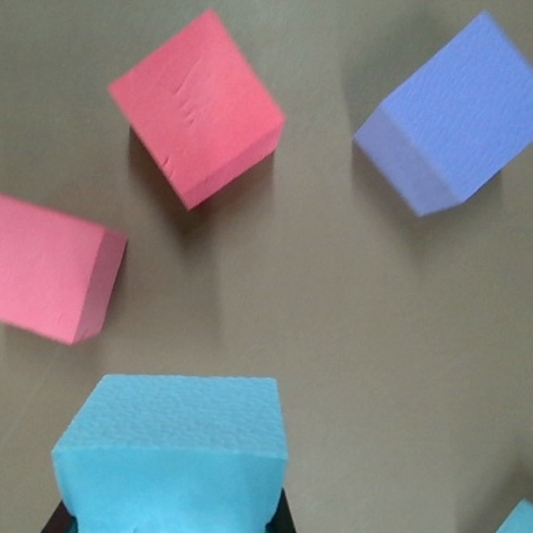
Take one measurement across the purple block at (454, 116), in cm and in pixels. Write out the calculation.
Physical size ≈ 5.9 cm
Opposite edges: (416, 73), (500, 169)
Size in the image = √((500 - 416)² + (169 - 73)²) = 128 px
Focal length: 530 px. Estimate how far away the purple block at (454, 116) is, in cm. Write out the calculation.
Depth = focal length × physical size / size in the image = 530 × 5.9 / 128 = 24.4 cm
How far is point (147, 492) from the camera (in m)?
0.14
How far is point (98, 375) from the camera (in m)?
0.32
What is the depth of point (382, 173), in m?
0.30
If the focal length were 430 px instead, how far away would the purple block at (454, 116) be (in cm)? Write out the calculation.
Depth = focal length × physical size / size in the image = 430 × 5.9 / 128 = 19.8 cm
